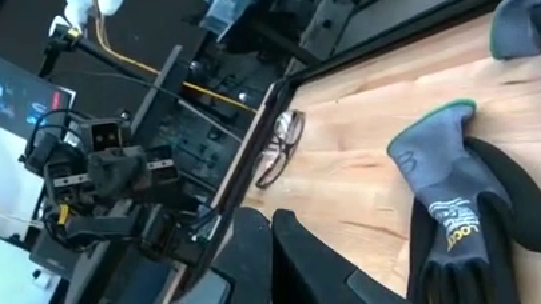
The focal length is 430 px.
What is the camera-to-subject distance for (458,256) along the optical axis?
28.8cm

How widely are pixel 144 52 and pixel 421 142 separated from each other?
9.961 feet

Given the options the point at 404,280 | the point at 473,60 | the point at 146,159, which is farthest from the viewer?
the point at 146,159

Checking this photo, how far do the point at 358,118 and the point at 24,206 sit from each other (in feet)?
9.468

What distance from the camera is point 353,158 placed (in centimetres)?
51.0

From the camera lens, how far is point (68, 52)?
159.8cm

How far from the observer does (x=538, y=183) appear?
28.7 cm

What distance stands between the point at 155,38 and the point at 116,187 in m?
2.822

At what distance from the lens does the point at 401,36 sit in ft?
1.751

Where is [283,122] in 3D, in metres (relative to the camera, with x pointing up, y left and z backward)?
(0.050, -0.021, -0.728)

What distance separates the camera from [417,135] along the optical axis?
0.370m

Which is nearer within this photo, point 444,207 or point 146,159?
point 444,207

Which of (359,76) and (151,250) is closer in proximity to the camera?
(359,76)

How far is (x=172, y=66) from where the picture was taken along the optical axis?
1.186 meters

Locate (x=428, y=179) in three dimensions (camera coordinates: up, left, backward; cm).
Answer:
(-2.1, -12.2, -34.9)

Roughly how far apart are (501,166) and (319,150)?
1.030 feet

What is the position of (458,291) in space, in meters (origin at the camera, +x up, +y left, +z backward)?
(-0.087, -0.116, -0.276)

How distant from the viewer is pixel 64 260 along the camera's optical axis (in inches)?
92.05

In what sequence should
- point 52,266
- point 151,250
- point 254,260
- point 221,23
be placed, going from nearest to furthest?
1. point 254,260
2. point 151,250
3. point 52,266
4. point 221,23

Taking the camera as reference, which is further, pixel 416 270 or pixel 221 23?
pixel 221 23

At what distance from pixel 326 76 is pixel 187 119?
3.299m

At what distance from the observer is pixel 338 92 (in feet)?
2.095

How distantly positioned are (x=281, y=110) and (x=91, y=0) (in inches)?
79.31
